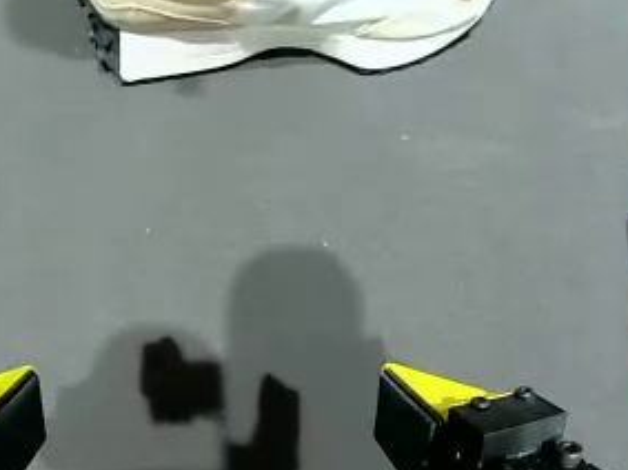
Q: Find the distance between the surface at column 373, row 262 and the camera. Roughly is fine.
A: 0.27 m from the camera.
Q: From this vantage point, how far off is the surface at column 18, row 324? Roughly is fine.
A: It's about 0.22 m away.
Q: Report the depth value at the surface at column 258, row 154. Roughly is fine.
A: 0.27 m.
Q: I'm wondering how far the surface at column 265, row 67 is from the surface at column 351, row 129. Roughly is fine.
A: I'd say 0.07 m.
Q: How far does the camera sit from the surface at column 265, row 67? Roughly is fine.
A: Around 0.29 m.
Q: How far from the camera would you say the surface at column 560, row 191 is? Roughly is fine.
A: 0.31 m or so.
